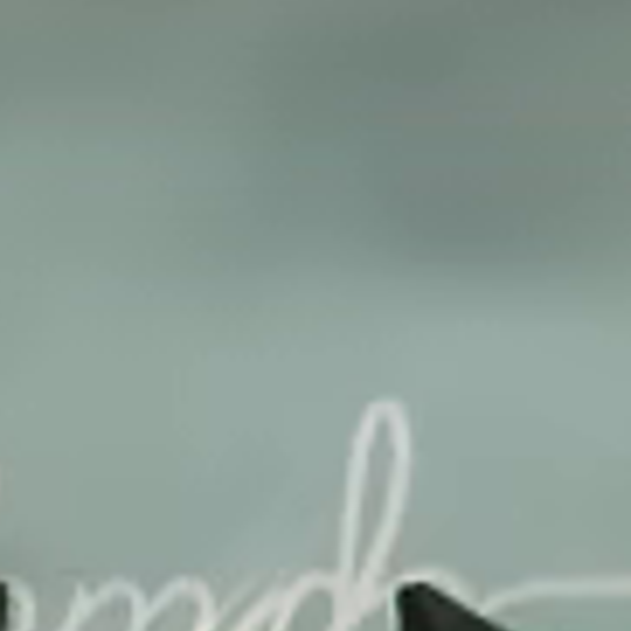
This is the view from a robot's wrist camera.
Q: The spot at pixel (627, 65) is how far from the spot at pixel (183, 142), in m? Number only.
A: 0.060
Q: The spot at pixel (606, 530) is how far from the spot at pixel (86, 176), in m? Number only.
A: 0.086
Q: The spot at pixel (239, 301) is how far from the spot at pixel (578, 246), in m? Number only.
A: 0.048
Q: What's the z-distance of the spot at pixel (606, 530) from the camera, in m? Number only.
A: 0.214
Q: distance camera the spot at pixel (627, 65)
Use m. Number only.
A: 0.191
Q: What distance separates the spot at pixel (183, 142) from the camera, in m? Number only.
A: 0.215
